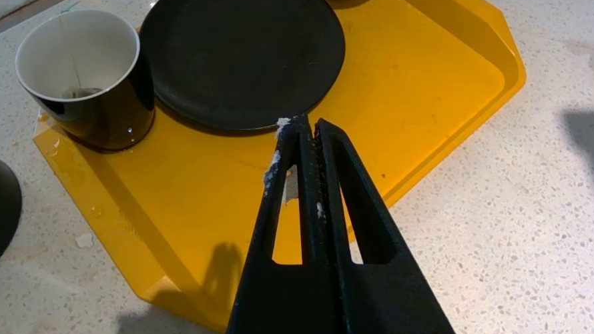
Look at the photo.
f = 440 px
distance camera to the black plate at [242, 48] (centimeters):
42.9
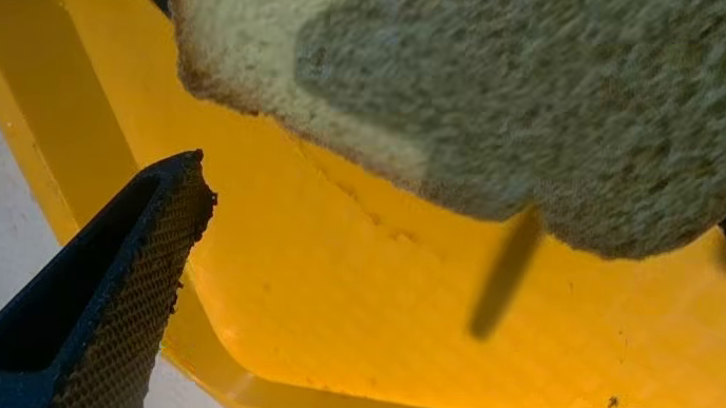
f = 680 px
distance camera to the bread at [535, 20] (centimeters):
10.8
